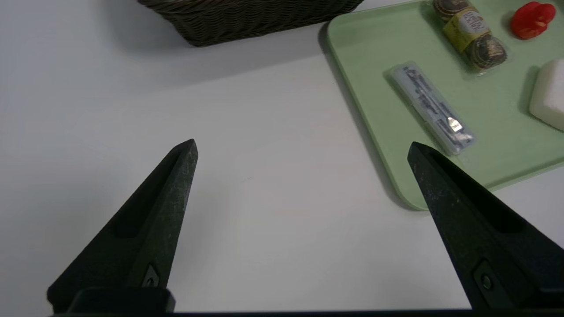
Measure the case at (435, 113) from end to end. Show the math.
Actual size ~ 12.5 cm
Edge pixels: (397, 66), (464, 149)
Size in the image = sqrt((464 - 397)**2 + (149 - 66)**2) = 107 px
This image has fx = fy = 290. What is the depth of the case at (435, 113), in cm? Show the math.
Distance from the camera = focal length * actual size / size in the image = 290 * 12.5 / 107 = 33.9 cm
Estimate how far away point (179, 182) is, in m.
0.100
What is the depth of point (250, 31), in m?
0.346
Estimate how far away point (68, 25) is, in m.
0.343
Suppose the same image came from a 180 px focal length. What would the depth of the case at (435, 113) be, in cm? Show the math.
Distance from the camera = focal length * actual size / size in the image = 180 * 12.5 / 107 = 21.0 cm
